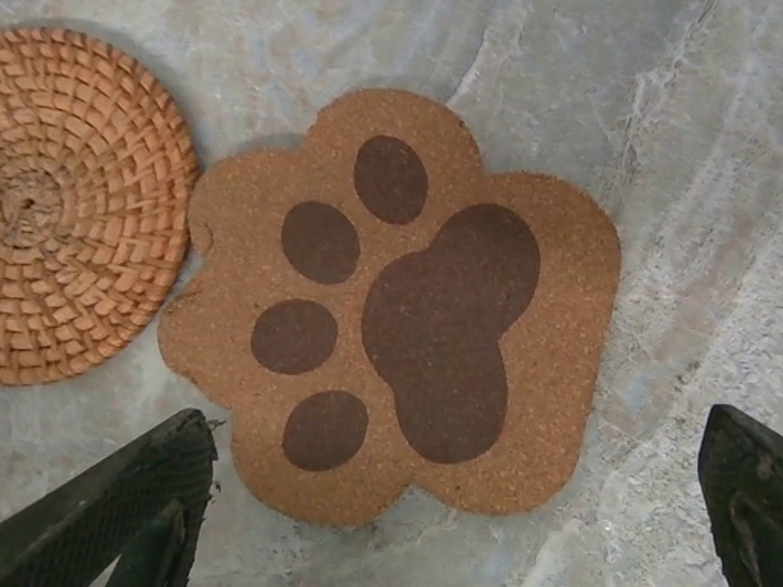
[INFO] lateral correction for the paw-shaped cork coaster at (393, 316): left
[INFO] measured depth of the paw-shaped cork coaster at (393, 316): 16.0 cm
[INFO] the round wooden coaster at (75, 137) vertical alignment error from the tool axis, hand camera: 1.8 cm up
